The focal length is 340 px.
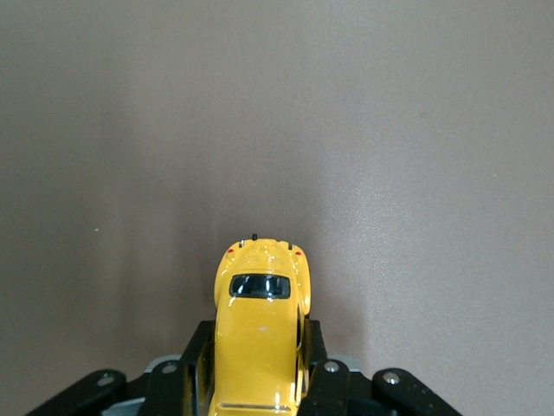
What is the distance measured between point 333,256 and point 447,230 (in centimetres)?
6.0

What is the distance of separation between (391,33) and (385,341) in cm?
16.4

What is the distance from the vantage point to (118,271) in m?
0.18

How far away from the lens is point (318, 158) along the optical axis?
17.8cm

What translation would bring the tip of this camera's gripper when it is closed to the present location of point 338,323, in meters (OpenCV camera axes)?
(0.040, -0.006, 0.004)

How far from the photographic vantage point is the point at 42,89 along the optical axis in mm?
189

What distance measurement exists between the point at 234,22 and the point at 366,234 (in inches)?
5.44

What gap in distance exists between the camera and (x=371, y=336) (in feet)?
0.55

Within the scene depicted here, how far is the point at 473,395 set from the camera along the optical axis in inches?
6.36

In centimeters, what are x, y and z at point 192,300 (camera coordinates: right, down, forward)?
(-4.5, 4.6, 17.3)

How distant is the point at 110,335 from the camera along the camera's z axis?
173 millimetres

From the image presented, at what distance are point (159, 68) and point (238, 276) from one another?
0.421ft

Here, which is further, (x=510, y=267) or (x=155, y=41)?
(x=155, y=41)

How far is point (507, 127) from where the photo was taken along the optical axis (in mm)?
175

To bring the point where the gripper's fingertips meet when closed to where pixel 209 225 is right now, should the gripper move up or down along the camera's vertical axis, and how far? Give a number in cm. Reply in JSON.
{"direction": "up", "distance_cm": 5.5}

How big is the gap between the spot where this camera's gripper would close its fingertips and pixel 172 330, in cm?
4.5

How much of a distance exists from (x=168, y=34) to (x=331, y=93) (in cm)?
9.8

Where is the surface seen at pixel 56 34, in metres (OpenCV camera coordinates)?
(-0.129, -0.102, 0.192)

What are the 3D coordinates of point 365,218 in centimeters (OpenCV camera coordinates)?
(4.5, 0.4, 17.4)

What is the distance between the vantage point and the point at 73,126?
186mm

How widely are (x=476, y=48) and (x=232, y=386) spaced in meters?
0.21

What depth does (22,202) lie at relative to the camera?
7.19 inches

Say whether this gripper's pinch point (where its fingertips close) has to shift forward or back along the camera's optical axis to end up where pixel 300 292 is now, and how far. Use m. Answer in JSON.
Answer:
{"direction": "back", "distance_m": 0.018}
